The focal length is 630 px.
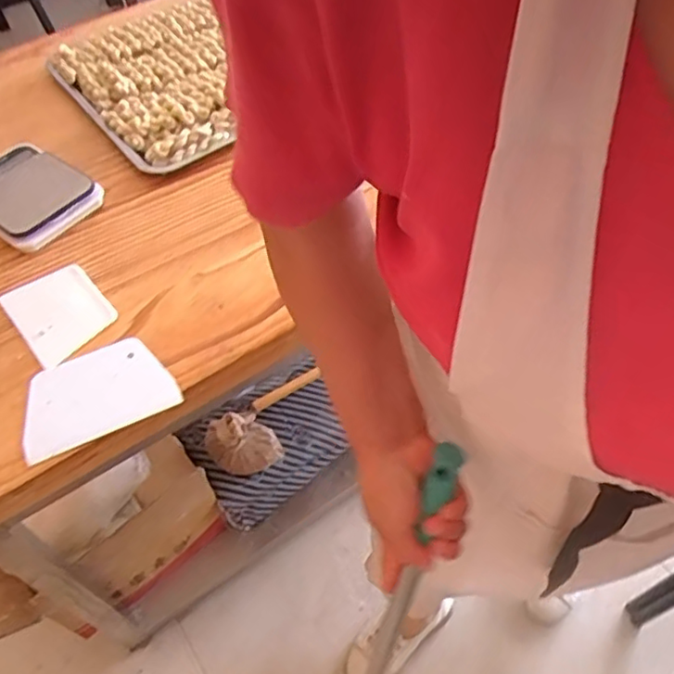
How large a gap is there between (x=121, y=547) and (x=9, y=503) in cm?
36.7

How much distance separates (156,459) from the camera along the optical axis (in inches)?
37.75

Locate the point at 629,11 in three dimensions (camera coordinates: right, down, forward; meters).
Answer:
(0.079, -0.088, 0.172)

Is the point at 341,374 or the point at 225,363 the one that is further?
the point at 225,363

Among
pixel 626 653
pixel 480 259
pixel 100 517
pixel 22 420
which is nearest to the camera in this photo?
pixel 480 259

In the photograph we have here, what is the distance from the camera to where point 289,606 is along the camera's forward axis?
1181mm

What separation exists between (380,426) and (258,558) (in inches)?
31.98

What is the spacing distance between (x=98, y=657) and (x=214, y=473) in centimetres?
39.7

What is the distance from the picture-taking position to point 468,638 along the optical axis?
1.11m

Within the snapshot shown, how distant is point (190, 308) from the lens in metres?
0.71

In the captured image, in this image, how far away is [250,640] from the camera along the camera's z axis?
45.12 inches

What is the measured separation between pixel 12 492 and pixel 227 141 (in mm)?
501

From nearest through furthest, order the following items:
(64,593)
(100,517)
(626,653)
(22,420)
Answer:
1. (22,420)
2. (64,593)
3. (100,517)
4. (626,653)

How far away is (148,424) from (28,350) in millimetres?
162

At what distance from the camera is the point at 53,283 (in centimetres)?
72.1

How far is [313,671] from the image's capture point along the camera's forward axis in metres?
1.10

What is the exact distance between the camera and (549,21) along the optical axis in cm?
17.2

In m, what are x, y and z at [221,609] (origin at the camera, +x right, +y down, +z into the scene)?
(-0.217, 0.511, 1.172)

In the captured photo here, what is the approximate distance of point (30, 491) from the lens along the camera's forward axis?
2.019ft

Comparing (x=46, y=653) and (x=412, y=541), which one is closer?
(x=412, y=541)

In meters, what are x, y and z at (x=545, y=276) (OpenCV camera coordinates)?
(0.072, -0.021, 0.218)

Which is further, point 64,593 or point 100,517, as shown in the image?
point 100,517

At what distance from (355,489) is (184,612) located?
1.253 ft
